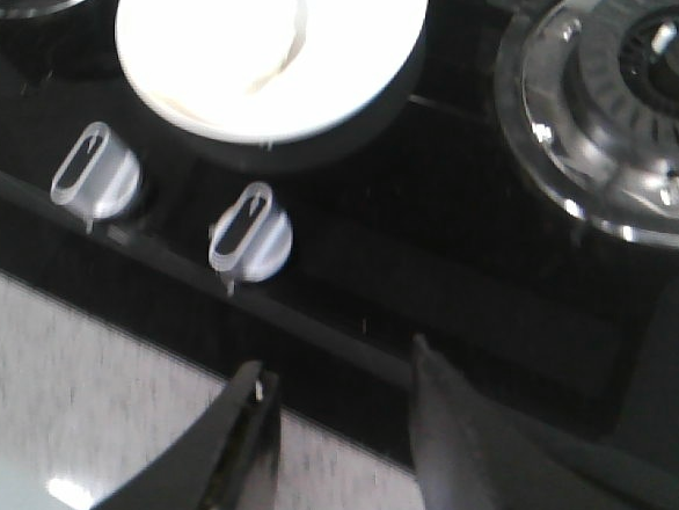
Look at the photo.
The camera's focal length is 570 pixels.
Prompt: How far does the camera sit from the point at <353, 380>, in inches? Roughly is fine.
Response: about 11 inches

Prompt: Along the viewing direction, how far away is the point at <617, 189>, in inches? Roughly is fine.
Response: about 11 inches

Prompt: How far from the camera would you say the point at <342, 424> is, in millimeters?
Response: about 282 millimeters

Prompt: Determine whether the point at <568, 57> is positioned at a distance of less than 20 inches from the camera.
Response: yep

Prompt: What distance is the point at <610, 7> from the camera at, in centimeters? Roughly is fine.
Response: about 30 centimeters

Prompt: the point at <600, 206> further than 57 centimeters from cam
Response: nope

